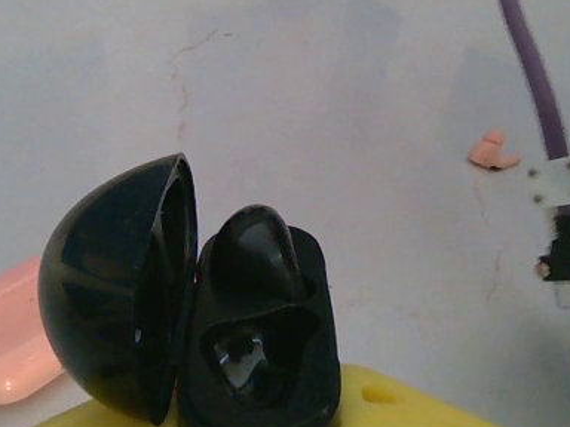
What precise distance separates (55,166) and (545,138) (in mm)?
217

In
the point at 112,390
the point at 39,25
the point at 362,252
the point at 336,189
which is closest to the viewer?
the point at 112,390

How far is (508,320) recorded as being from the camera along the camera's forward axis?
0.25 metres

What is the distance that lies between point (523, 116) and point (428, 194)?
0.13 meters

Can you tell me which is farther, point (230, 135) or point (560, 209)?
point (230, 135)

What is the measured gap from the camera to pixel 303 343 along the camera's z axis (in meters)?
0.08

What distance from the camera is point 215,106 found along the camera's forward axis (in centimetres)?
34.8

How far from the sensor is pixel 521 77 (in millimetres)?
448

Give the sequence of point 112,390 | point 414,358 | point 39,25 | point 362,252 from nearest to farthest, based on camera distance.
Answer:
point 112,390, point 414,358, point 362,252, point 39,25

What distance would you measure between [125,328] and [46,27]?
383mm

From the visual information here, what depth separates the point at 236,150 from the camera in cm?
31.6

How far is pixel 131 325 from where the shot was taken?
0.223 feet

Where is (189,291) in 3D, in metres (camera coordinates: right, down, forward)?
(-0.014, 0.011, 0.086)

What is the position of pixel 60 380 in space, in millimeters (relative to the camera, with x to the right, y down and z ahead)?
(-77, 57, 198)

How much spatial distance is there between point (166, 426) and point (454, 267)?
221mm

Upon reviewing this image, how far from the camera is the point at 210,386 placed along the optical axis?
0.07 m

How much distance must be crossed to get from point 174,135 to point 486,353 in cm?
18.9

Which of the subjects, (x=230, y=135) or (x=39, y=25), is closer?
(x=230, y=135)

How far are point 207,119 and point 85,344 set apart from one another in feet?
0.90

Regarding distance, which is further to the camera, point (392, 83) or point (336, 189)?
point (392, 83)

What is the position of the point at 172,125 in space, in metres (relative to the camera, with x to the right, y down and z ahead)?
(-0.063, -0.050, 0.325)

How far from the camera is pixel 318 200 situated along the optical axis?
0.969 feet

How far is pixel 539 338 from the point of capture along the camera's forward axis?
0.25 m
